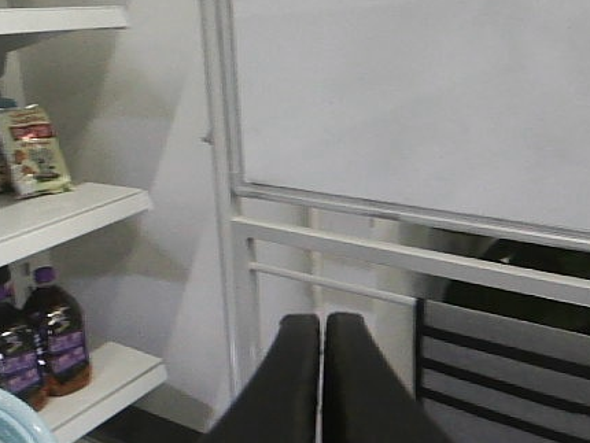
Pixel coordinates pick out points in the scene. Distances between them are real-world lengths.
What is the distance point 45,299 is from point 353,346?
1.08 meters

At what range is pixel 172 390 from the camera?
1567mm

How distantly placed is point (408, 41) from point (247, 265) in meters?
0.35

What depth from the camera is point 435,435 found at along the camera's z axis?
8.0 cm

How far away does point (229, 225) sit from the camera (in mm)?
852

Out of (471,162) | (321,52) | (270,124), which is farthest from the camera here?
(270,124)

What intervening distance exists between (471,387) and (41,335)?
674 millimetres

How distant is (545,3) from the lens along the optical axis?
581mm

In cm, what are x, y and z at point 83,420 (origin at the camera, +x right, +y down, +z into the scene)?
(-32.8, 30.8, 108.6)

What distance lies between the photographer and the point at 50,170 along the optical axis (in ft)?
3.75

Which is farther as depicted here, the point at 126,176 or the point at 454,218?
the point at 126,176

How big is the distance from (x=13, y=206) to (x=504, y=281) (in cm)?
77.0

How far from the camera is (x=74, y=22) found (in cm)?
98.0

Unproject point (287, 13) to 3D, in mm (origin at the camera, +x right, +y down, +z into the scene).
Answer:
(-8, -225, 726)

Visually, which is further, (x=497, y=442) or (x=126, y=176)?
(x=126, y=176)

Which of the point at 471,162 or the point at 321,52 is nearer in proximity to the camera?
the point at 471,162

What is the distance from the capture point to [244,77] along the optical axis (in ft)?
2.57

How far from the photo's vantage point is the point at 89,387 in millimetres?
1144

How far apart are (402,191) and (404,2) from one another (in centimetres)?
19.2

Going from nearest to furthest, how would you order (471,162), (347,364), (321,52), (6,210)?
1. (347,364)
2. (471,162)
3. (321,52)
4. (6,210)

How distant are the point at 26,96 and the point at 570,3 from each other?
121.7 centimetres

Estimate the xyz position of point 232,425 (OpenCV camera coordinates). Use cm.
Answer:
(-0.7, 2.4, 8.2)

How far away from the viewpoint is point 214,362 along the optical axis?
146.3 cm
